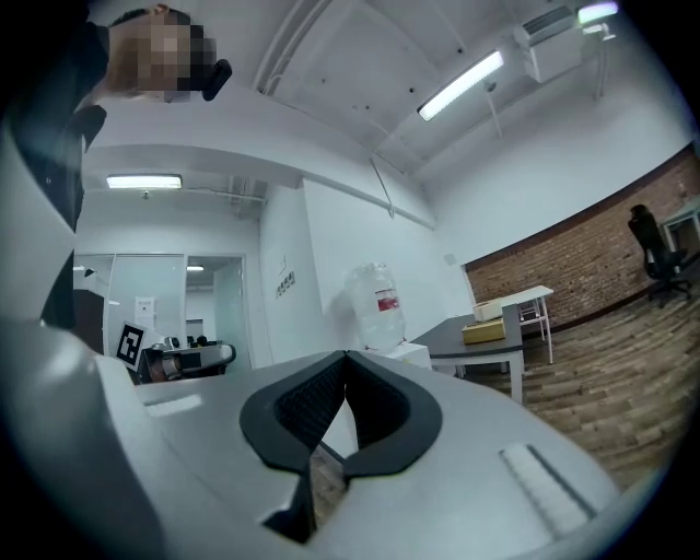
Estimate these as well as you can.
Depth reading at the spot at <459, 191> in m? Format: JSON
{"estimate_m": 2.24}
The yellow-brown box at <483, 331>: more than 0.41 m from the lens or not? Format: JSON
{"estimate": true}
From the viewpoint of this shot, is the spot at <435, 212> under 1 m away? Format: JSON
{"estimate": false}
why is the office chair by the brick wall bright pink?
it isn't pink, it's black.
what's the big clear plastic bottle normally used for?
it's normally used to hold drinking water for a dispenser.
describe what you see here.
a fisheye view past a gripper's dark jaws into an office-like room with white walls, a section of brick, a wood-look floor, some tables and a person at the upper left.
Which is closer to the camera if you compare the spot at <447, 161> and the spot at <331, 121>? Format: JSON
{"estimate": "spot at <331, 121>"}
